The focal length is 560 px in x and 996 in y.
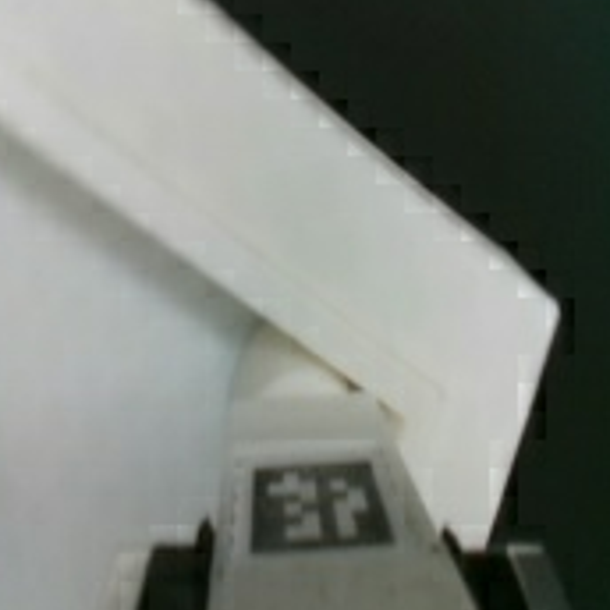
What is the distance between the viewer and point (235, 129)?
0.11 m

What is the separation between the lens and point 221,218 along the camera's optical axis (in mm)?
117

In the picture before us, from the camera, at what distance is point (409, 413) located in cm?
12.9

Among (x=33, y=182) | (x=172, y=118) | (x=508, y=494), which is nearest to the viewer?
(x=172, y=118)

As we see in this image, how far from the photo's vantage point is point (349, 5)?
0.14m

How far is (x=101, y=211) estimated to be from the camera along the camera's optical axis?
0.14 meters

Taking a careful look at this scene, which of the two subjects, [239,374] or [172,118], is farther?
[239,374]

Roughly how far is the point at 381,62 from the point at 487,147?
0.105 feet

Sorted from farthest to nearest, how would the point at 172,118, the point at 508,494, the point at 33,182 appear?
the point at 508,494 > the point at 33,182 > the point at 172,118

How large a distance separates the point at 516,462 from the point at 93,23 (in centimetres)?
13.2

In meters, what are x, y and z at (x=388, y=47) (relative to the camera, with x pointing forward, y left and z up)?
(0.143, -0.021, 0.037)

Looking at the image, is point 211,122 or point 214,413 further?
point 214,413

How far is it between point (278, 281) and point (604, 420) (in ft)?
0.35

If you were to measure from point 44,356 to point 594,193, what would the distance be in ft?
0.49

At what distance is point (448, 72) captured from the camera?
14.5 cm

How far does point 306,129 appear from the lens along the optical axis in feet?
0.38

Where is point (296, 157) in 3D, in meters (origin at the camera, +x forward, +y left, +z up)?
(0.116, 0.002, 0.017)

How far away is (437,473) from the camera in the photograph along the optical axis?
0.13 meters

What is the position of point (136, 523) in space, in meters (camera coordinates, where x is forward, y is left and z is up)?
(0.157, 0.047, -0.034)

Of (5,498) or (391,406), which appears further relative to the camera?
(5,498)

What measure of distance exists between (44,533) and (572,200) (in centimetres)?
15.4

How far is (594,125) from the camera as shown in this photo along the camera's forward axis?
152 mm

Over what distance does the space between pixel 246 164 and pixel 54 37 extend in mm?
39
